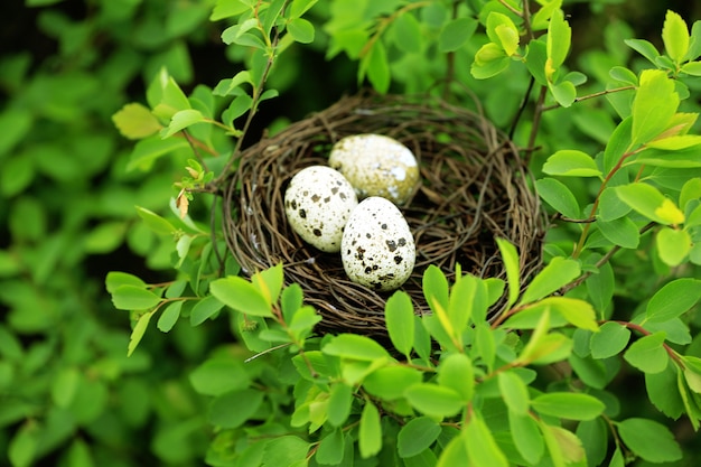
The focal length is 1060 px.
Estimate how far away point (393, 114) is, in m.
0.421
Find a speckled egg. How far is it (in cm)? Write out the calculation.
Pixel: (377, 245)
Edges: (371, 196), (383, 290)
Size in the image = √((383 − 371)² + (290 − 196)²) = 95 px
Real size ≈ 3.2 cm
Distance = focal length × real size ÷ size in the image = 1060 × 3.2 ÷ 95 = 35.7 cm
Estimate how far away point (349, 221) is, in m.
0.369
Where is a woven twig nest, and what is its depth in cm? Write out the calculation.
Pixel: (432, 214)
Edges: (226, 218), (529, 189)
Size in the image = √((529 − 226)² + (218 − 189)²) = 304 px
Real size ≈ 11.1 cm
Distance = focal length × real size ÷ size in the image = 1060 × 11.1 ÷ 304 = 38.7 cm
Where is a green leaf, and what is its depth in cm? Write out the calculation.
Pixel: (653, 105)
Edges: (643, 143), (662, 71)
Size in the image = √((662 − 643)² + (143 − 71)²) = 74 px
Real size ≈ 2.2 cm
Distance = focal length × real size ÷ size in the image = 1060 × 2.2 ÷ 74 = 31.5 cm
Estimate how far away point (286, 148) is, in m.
0.395
